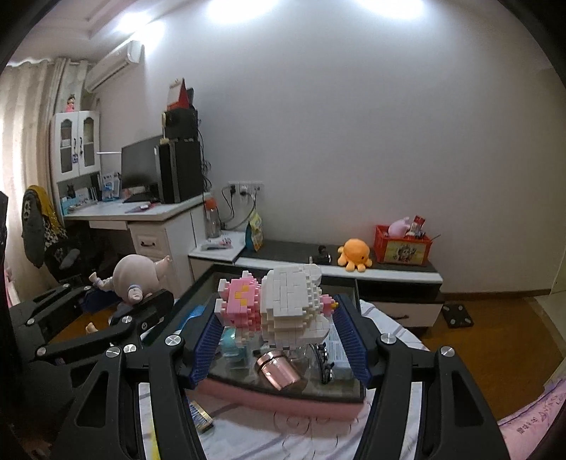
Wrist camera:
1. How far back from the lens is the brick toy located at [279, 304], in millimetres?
91 mm
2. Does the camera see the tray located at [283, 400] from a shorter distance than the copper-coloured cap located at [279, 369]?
yes
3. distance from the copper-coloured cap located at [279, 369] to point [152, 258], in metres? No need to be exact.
1.12 m
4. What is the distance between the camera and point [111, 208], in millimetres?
1256 mm
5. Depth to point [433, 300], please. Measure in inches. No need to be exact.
37 in
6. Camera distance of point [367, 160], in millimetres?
1137 mm
